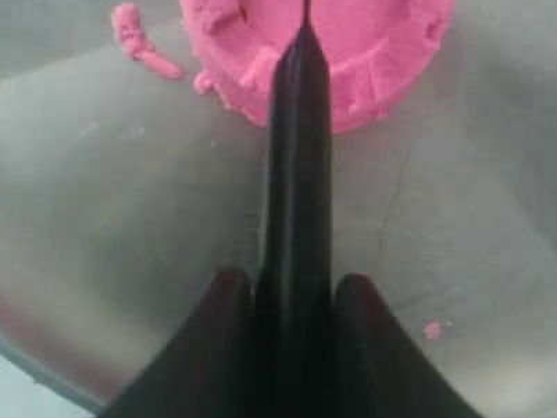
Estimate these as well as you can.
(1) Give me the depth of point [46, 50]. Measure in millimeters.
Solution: 184 mm or so.
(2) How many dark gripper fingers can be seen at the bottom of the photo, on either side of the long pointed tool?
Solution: Two fingers
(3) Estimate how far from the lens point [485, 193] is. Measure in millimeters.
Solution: I'd estimate 184 mm.
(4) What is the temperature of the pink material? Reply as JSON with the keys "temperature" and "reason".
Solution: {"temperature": null, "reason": "The photo can't show how warm or cold the pink material is."}
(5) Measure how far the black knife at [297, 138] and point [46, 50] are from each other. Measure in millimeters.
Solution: My estimate is 95 mm.
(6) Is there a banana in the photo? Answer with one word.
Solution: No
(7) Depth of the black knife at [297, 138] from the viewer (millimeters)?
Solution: I'd estimate 122 mm.
